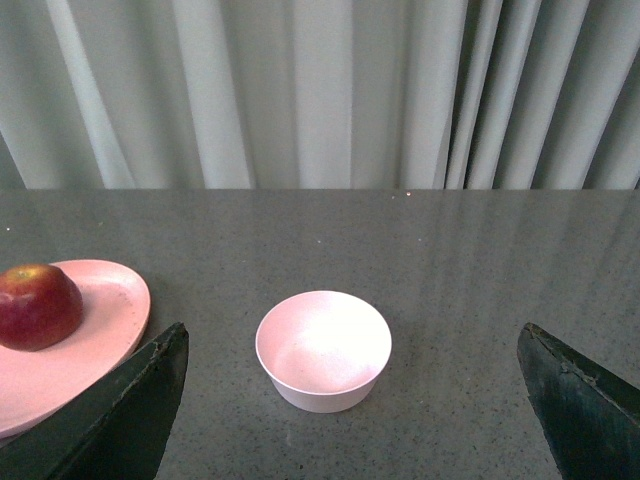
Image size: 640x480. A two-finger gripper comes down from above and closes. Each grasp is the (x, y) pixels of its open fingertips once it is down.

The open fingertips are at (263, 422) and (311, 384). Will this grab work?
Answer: Yes

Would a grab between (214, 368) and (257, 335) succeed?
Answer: No

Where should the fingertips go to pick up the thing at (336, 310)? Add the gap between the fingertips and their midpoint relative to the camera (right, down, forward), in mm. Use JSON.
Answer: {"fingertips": [[360, 357], [399, 357]], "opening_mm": 37, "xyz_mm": [57, 108, 382]}

